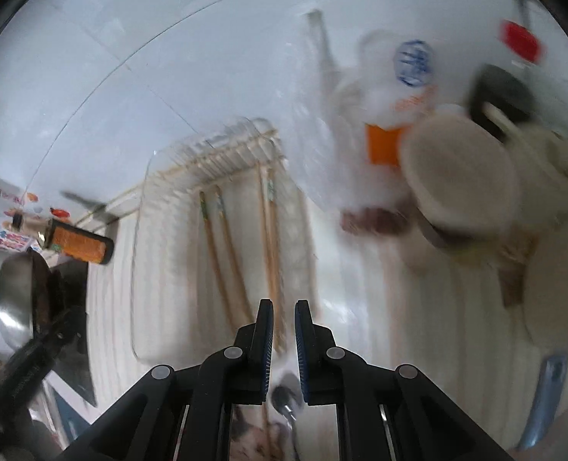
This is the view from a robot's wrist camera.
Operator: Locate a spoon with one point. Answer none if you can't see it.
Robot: (285, 400)
